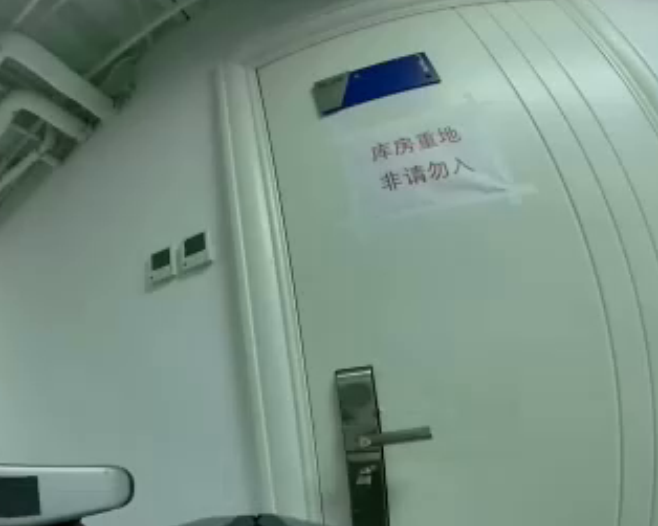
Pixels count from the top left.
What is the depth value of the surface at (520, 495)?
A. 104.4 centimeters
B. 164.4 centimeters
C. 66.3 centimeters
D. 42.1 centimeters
D.
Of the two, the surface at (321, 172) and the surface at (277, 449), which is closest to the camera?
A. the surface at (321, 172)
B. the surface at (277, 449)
B.
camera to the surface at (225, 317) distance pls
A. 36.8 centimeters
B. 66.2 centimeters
B.
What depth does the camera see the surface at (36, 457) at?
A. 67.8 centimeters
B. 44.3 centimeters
A.
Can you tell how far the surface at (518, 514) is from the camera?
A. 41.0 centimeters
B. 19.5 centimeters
A.
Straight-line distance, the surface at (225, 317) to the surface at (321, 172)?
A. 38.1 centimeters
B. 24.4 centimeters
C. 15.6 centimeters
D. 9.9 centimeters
A.
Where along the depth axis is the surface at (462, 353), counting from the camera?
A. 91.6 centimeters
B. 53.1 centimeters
B.
